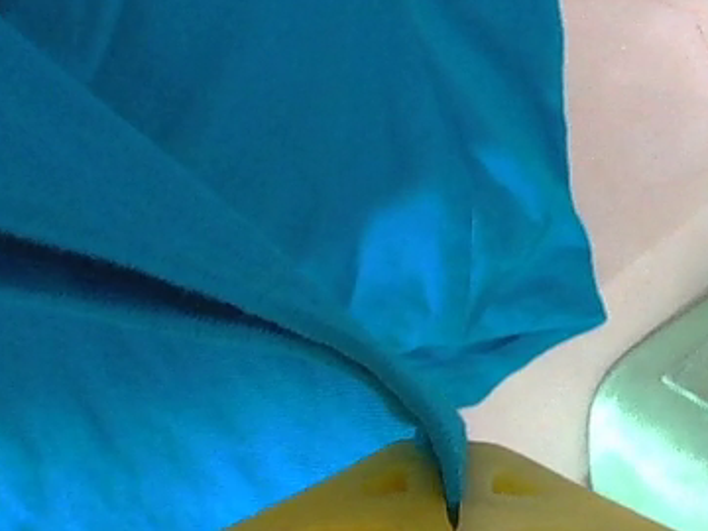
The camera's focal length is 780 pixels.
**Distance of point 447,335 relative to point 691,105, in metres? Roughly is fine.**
approximately 0.16 m

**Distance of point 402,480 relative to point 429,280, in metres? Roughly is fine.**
approximately 0.19 m

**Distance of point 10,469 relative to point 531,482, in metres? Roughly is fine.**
approximately 0.16 m

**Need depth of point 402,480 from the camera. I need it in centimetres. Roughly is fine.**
approximately 8 cm

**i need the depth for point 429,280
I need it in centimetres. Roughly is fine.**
approximately 28 cm

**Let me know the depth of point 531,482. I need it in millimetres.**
approximately 81 mm

